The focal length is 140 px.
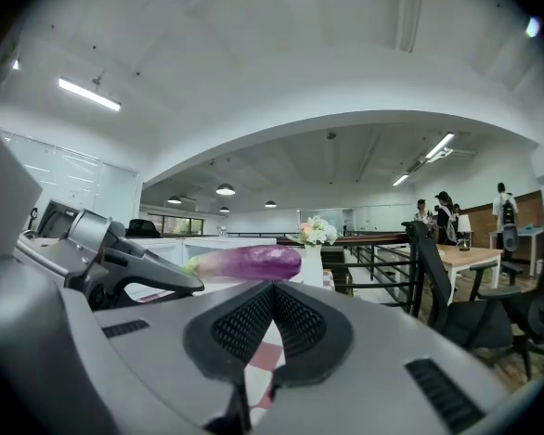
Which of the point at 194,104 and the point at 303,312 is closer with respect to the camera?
the point at 303,312

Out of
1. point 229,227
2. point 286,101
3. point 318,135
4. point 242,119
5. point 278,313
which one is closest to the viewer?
point 278,313

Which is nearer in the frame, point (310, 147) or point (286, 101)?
point (286, 101)

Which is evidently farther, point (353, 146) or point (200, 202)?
point (200, 202)

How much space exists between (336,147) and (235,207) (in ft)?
15.264

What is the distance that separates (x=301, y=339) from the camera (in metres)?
0.071

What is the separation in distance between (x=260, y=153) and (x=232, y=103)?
76.95 inches

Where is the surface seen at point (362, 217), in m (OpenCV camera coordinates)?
(3.492, 0.011, 4.835)

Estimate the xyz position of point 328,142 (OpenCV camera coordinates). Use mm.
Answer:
(1347, -1812, 2981)

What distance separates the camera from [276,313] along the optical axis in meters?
0.100

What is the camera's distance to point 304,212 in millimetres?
5545

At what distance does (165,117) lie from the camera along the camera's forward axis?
2.206m

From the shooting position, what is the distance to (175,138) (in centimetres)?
221.5

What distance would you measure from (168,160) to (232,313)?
10.271 ft

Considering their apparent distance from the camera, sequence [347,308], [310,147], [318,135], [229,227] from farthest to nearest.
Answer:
1. [229,227]
2. [310,147]
3. [318,135]
4. [347,308]

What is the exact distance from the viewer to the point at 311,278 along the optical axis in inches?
22.90

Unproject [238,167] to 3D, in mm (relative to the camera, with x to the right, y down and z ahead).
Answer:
(-1064, -1564, 4172)

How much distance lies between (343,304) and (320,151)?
3.941 m

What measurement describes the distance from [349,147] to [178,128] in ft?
12.923

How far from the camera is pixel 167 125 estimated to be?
2.412 metres

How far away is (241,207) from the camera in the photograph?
20.148 feet

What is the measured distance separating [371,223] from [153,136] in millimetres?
7454

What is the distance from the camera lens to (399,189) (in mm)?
4263
